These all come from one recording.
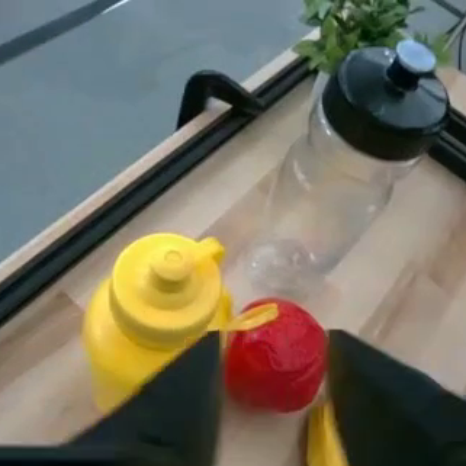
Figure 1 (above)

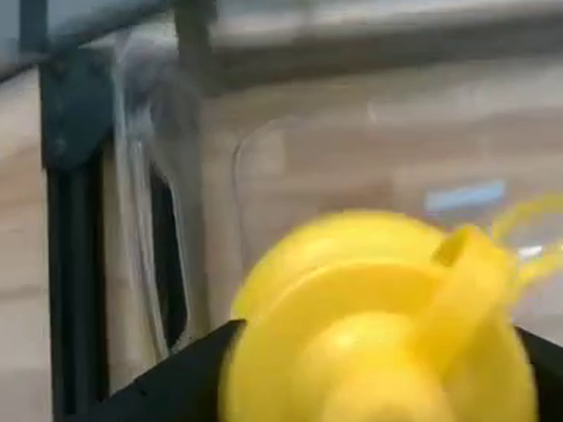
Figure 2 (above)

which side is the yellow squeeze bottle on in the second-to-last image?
left
